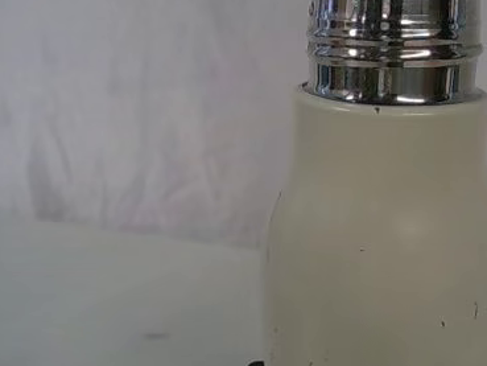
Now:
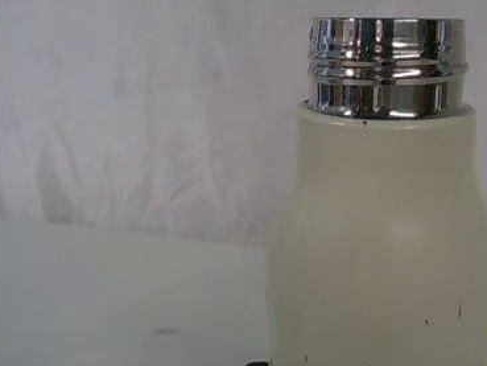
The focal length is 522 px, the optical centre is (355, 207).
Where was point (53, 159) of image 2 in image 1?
[44, 155]
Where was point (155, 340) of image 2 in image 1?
[146, 343]
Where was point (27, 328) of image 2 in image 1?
[15, 330]
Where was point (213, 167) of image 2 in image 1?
[207, 166]
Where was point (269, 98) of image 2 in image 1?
[266, 97]
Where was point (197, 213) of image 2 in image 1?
[190, 212]
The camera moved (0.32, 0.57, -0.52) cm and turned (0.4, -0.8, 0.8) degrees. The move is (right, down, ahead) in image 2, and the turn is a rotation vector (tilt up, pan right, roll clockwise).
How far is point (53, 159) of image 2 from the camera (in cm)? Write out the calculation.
Same point in image 1: (44, 155)
Lens distortion: small
Corrected for the turn = (44, 155) rotated by (-0.4, 0.8, -0.8) degrees = (53, 163)
Disparity in y = 163 - 159 = 4 px, too small to triangulate
Depth ~ 64.0 cm
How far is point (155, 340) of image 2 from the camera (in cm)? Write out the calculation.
Same point in image 1: (146, 343)
Lens distortion: small
Corrected for the turn = (146, 343) rotated by (-0.4, 0.8, -0.8) degrees = (156, 349)
Disparity in y = 349 - 340 = 9 px, too small to triangulate
Depth ~ 38.8 cm
